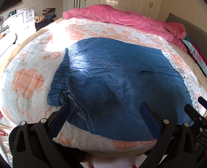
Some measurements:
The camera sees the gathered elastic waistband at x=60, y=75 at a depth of 0.169 m.
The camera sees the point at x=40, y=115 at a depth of 0.134 m.
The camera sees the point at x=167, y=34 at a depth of 0.650 m.
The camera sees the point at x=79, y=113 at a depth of 0.134 m.
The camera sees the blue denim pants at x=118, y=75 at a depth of 0.201 m.
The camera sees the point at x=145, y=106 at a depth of 0.093 m.
